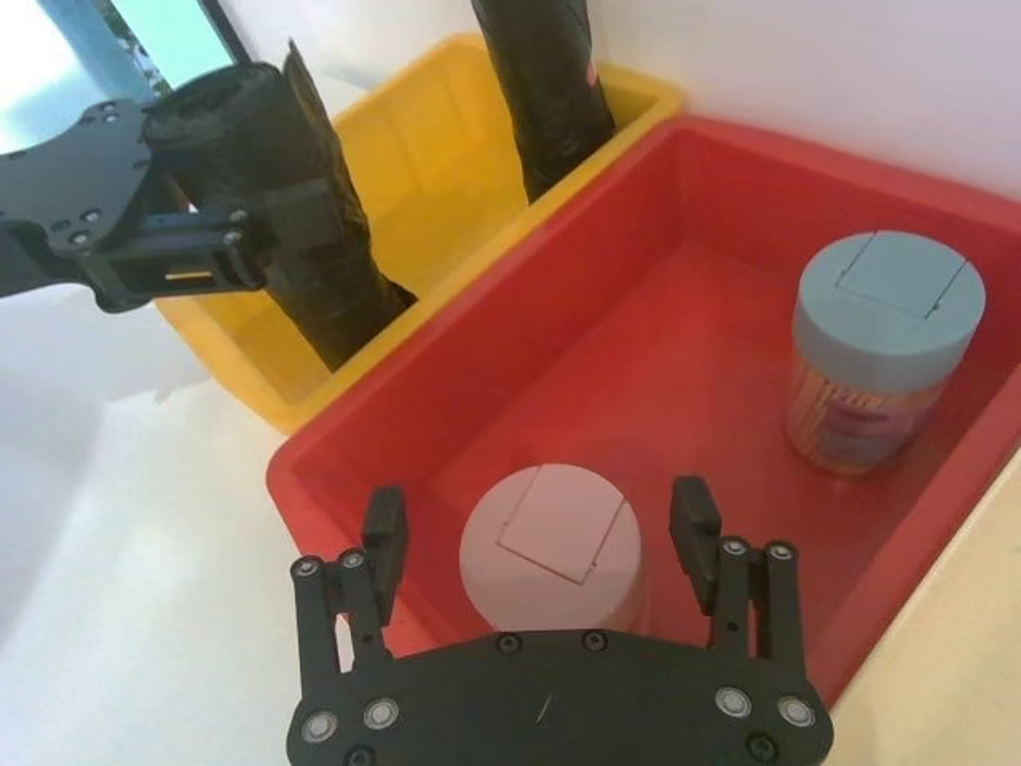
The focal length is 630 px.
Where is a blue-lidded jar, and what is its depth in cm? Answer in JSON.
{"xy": [883, 343], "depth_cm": 17.5}
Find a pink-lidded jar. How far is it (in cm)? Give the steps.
Pixel: (551, 575)
Opposite edges: (459, 548), (640, 545)
Span in pixels = √((640 − 459)² + (548 − 545)²) = 181 px
Real span ≈ 5.0 cm
Distance from the camera = focal length × real span / span in pixels = 630 × 5.0 / 181 = 17.4 cm
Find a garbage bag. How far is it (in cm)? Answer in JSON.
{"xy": [326, 265], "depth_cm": 23.2}
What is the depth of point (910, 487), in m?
0.23
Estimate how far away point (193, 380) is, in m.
0.36
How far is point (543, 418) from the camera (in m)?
0.29
